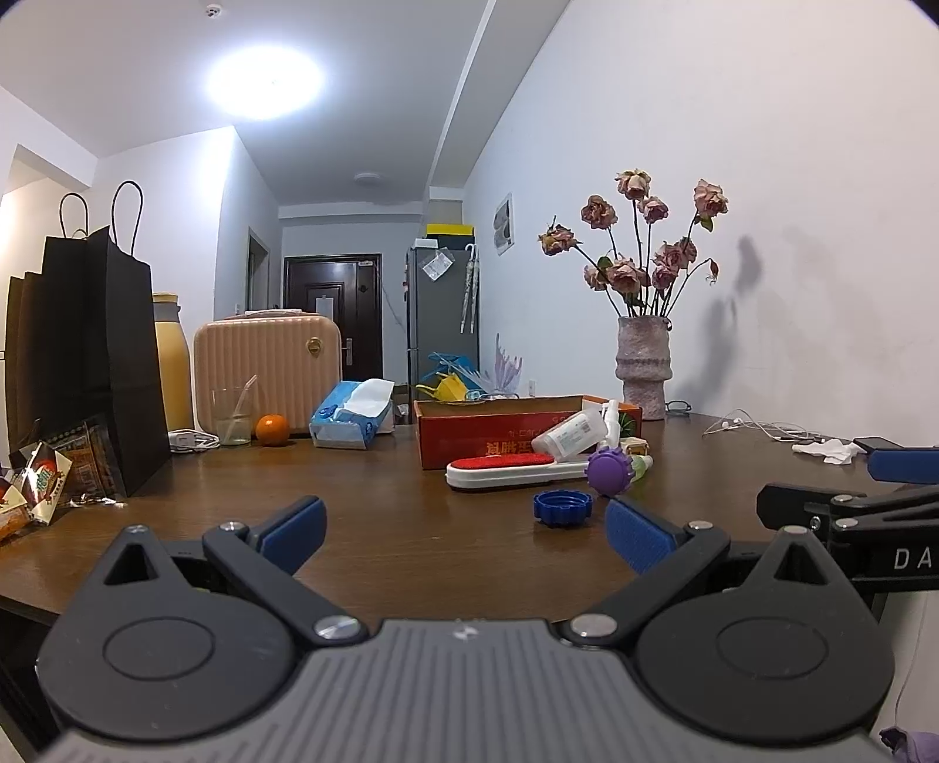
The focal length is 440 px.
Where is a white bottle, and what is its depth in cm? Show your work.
Location: (572, 436)
Opposite edges: (563, 421), (581, 452)
Span in the image = √((581 − 563)² + (452 − 421)²) = 36 px
Real span ≈ 4.5 cm
Distance = focal length × real span / span in the image = 440 × 4.5 / 36 = 55.0 cm
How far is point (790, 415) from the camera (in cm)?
73.8
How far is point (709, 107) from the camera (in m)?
0.832
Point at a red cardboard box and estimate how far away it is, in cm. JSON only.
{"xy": [493, 431], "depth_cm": 58.7}
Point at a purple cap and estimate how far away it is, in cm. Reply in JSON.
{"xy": [610, 469], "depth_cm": 42.8}
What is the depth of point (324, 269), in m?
4.842
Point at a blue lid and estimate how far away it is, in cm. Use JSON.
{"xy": [560, 507], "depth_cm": 36.1}
